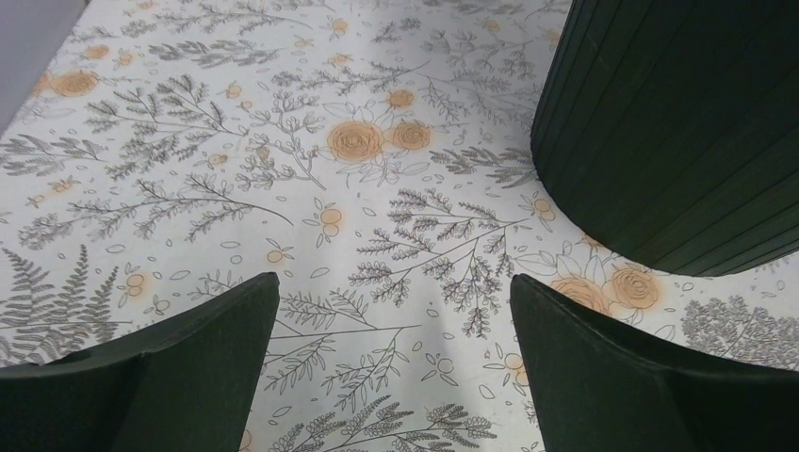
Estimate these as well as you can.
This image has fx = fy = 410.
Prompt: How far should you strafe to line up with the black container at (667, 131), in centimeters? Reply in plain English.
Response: The lateral shift required before the jaws line up with the black container at (667, 131) is 12.1 centimeters right.

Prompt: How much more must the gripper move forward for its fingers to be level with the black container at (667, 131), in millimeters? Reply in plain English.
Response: The forward offset of the black container at (667, 131) from the gripper's fingertips along the tool axis is 67 millimeters.

